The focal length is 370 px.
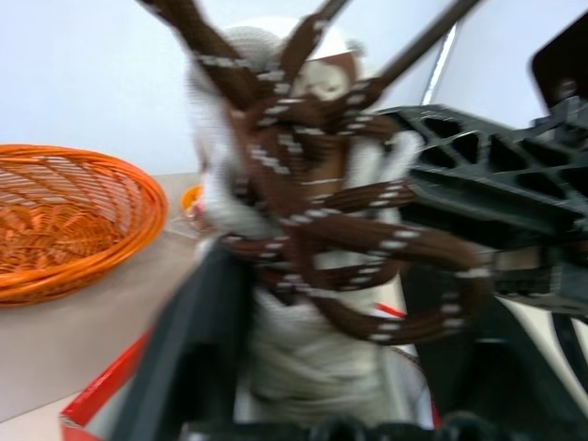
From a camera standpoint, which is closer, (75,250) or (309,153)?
(309,153)

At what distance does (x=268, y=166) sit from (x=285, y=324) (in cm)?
3.3

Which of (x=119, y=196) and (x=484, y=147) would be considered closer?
(x=484, y=147)

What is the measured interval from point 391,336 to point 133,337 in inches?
12.84

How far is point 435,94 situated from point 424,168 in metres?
1.082

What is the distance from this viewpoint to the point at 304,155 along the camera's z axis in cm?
6.7

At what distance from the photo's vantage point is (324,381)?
3.19 inches

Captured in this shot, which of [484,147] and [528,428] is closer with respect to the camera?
[528,428]

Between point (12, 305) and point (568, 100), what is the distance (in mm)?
424

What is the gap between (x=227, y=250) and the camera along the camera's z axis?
0.075 m

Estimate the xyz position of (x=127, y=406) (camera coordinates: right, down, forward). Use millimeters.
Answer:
(-29, 32, 63)

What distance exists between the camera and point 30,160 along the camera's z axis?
42.1 cm

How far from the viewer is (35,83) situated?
0.512 m

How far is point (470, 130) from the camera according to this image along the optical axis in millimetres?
92

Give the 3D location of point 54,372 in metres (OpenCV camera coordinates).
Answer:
(-0.190, 0.121, 0.288)

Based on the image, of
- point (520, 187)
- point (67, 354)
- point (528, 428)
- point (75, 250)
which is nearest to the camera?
point (528, 428)

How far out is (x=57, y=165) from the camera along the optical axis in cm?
43.6

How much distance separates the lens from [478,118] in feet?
0.313

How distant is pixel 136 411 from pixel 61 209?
470 millimetres

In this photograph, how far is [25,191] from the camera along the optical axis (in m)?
0.443

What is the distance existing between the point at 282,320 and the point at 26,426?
281 millimetres

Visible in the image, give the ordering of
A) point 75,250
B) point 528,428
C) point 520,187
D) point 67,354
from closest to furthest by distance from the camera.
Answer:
point 528,428
point 520,187
point 67,354
point 75,250

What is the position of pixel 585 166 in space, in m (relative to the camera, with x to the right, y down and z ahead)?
(0.075, -0.014, 0.094)
